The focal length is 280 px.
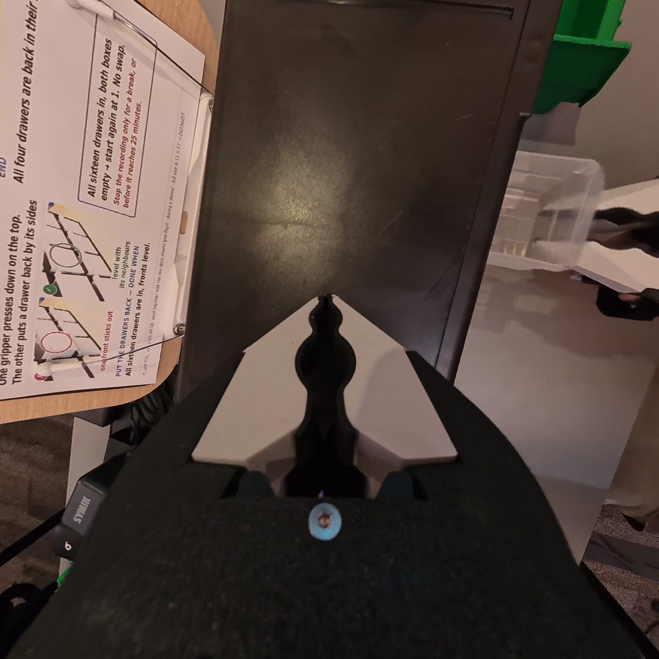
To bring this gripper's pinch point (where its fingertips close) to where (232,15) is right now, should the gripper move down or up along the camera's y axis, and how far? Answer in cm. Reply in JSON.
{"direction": "up", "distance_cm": 14.8}

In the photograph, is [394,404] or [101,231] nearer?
[394,404]

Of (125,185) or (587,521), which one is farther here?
(587,521)

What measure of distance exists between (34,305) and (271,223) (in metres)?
0.179

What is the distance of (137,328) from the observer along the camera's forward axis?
0.239 m

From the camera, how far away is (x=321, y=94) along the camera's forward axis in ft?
0.465

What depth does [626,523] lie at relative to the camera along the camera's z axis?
0.982 metres

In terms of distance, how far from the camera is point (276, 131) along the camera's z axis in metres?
0.147

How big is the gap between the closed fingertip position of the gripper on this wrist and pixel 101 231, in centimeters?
18.6

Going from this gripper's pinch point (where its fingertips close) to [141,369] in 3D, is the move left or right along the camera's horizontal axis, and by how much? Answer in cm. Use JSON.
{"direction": "left", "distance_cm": 16.9}

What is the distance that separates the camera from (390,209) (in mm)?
144

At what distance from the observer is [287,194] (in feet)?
0.490

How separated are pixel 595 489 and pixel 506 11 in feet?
1.625

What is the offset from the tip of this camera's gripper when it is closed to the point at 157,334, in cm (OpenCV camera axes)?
(-15.6, 1.9, 9.8)

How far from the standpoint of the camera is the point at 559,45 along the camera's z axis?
227 mm

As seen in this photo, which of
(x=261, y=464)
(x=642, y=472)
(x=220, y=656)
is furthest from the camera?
(x=642, y=472)

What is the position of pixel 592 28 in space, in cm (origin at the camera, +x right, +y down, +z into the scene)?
(25.8, -29.5, 27.1)

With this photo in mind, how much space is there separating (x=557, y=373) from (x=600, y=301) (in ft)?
0.551

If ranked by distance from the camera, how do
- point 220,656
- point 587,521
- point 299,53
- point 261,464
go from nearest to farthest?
1. point 220,656
2. point 261,464
3. point 299,53
4. point 587,521

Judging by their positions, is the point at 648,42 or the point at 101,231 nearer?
the point at 101,231

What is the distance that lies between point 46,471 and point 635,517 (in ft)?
6.447

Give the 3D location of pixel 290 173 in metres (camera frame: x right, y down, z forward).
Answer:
(-0.021, -0.084, 0.148)

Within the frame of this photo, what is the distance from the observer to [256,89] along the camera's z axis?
0.477 feet

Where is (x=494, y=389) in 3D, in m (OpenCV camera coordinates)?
(0.213, 0.078, 0.357)

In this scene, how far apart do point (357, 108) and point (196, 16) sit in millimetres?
197

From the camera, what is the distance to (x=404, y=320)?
14.9 cm
